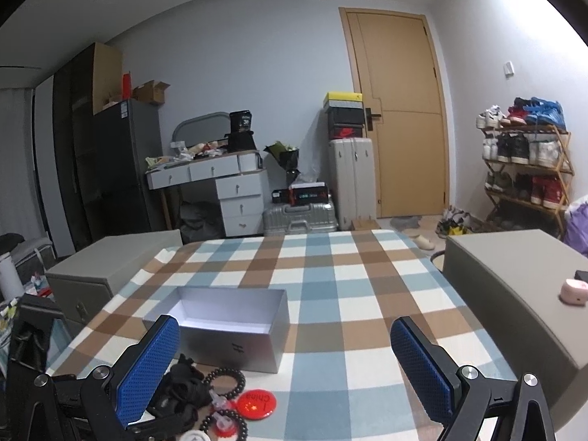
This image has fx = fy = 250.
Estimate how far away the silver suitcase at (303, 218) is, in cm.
162.5
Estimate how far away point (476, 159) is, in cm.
163.8
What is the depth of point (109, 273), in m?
0.50
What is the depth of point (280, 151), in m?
1.90
